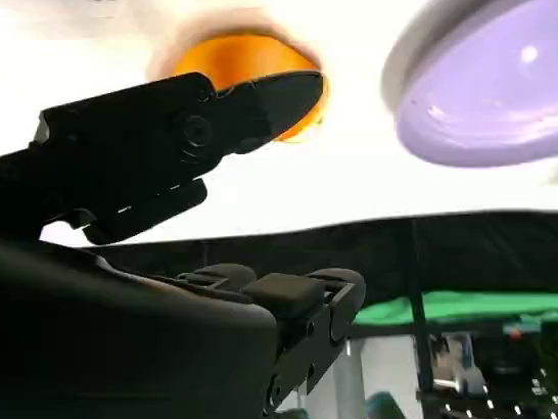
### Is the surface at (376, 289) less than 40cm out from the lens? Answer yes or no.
No

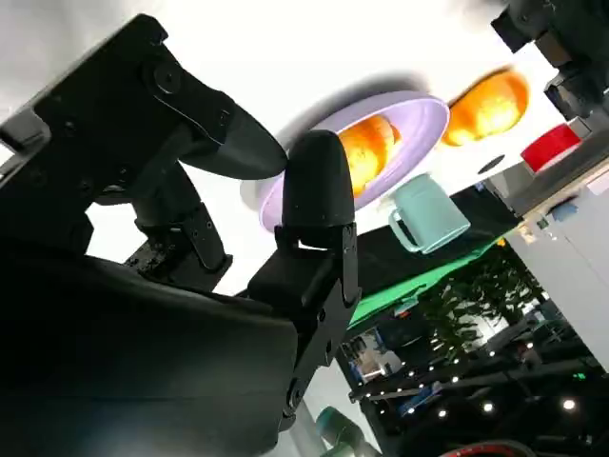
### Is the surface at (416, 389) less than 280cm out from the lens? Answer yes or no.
No

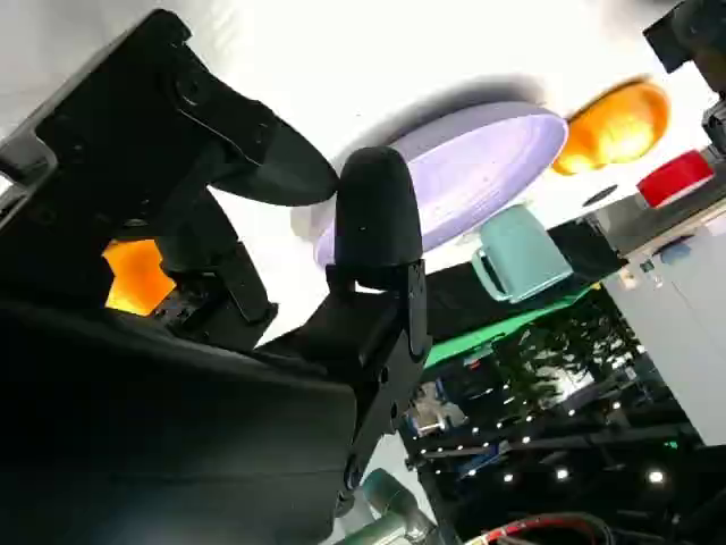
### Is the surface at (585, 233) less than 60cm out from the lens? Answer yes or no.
No

